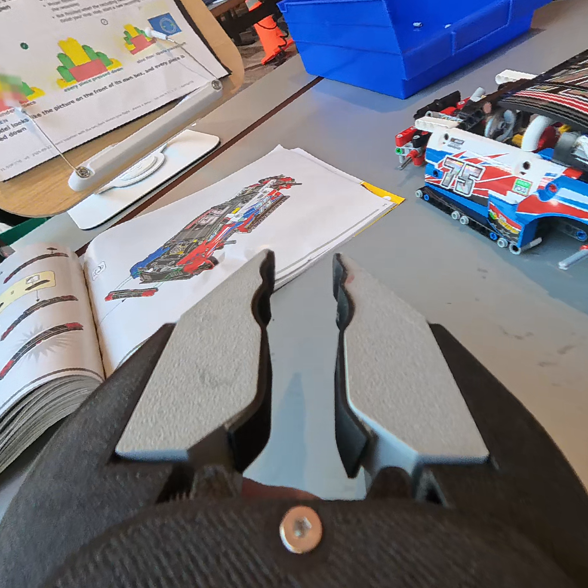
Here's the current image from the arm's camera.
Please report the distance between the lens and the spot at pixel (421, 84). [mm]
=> 385 millimetres from the camera.
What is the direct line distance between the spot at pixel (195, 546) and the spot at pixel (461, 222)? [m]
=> roughly 0.24 metres
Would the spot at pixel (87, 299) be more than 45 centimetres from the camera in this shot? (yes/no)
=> No.
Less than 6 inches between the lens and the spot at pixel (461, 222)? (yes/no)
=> No.
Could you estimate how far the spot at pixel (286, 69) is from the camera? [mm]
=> Maybe 641 millimetres.
